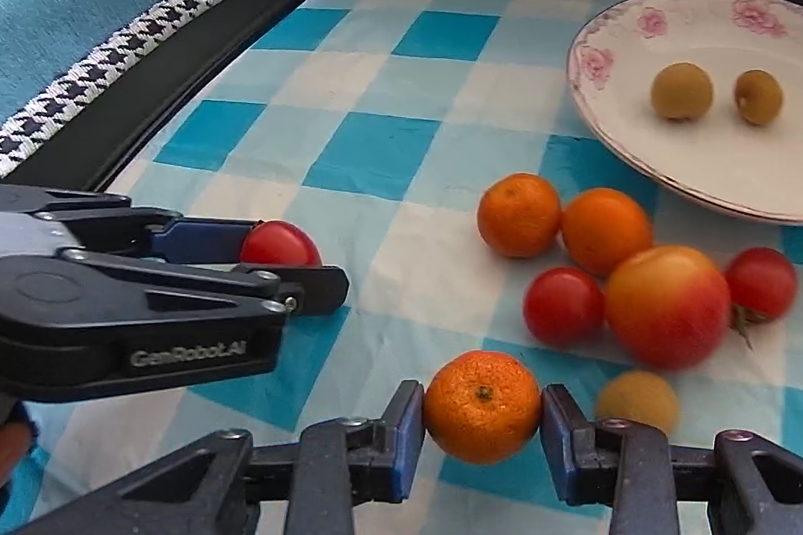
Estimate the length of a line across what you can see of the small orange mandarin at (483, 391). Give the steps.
Real size: about 2.8 cm
Edges: (473, 463), (490, 351)
Apparent size = sqrt((490 - 473)^2 + (463 - 351)^2) = 113 px
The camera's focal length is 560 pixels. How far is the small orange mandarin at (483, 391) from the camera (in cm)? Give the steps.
Distance = focal length * real size / apparent size = 560 * 2.8 / 113 = 13.9 cm
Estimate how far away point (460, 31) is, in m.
0.329
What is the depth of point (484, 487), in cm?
17.0
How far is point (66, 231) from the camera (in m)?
0.143
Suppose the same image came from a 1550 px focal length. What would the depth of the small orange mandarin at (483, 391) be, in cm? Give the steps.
Distance = focal length * real size / apparent size = 1550 * 2.8 / 113 = 38.4 cm
